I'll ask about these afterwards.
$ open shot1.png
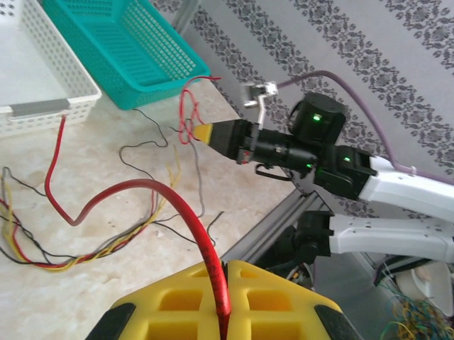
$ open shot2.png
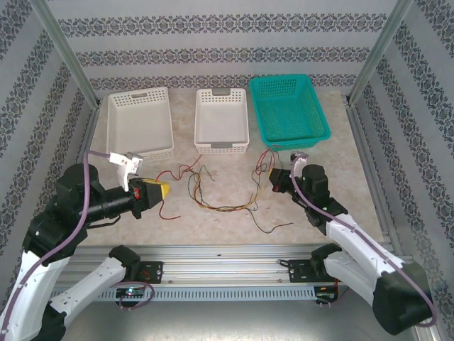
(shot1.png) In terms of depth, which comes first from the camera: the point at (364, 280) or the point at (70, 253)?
the point at (70, 253)

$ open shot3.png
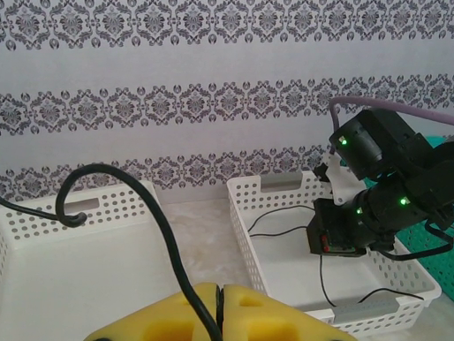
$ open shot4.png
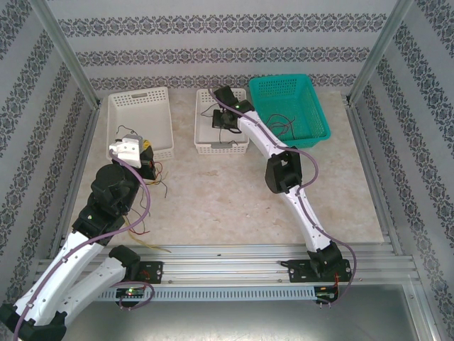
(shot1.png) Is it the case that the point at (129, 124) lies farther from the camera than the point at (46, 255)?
yes

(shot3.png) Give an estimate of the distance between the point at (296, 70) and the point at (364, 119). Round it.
28 cm

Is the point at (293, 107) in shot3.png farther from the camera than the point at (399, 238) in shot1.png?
yes

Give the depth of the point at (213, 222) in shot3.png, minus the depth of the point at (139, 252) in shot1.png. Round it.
18 cm

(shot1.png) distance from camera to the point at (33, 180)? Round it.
43 cm

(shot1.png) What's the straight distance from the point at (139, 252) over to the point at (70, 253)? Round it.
10 cm

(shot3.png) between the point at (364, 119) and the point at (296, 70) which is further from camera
the point at (296, 70)

